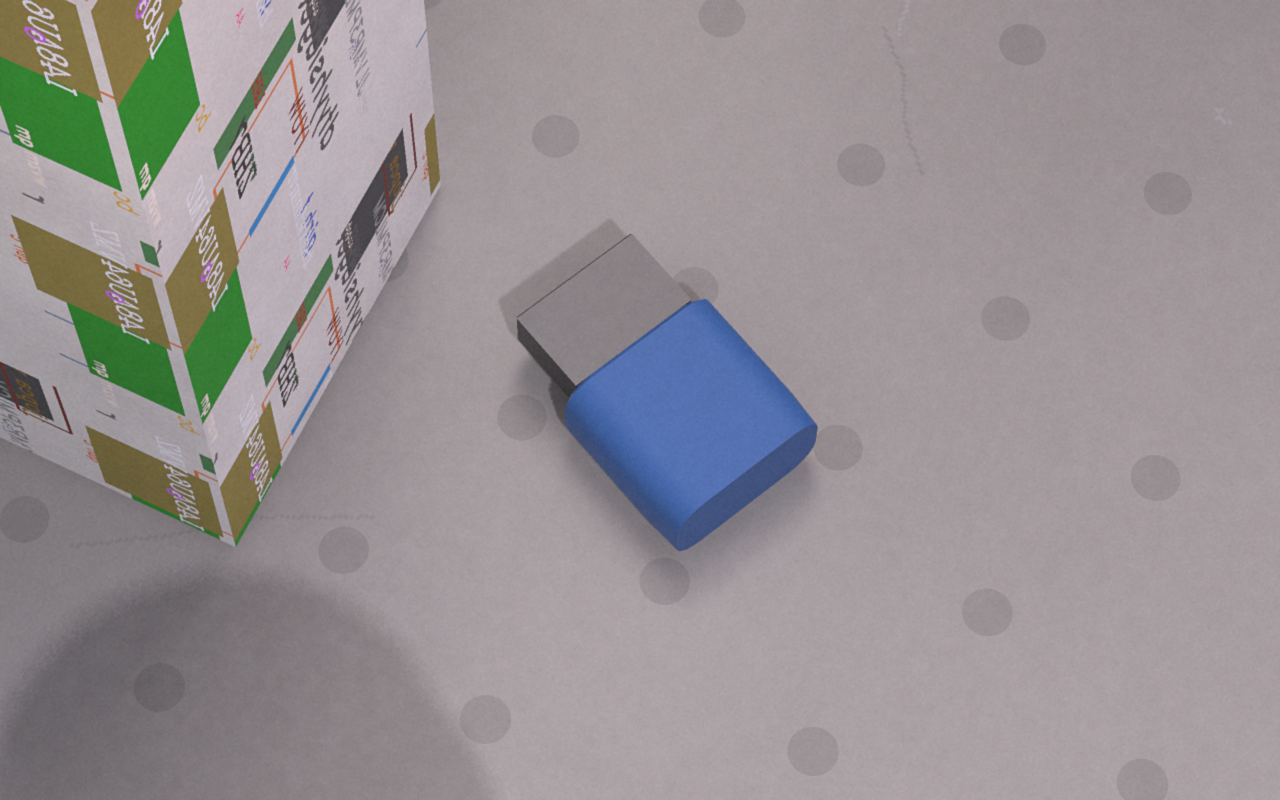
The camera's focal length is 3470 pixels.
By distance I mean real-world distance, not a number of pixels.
### Measure the spot at pixel (595, 281) to the spot at pixel (1207, 618), straight line. Roughly is fine.
approx 4 inches

### Measure the spot at pixel (387, 249) to the plug at (665, 393), straight line. Roughly is fine.
approx 2 inches

### Measure the spot at pixel (351, 87) to the spot at pixel (22, 236), straight line. Roughly is fine.
approx 2 inches

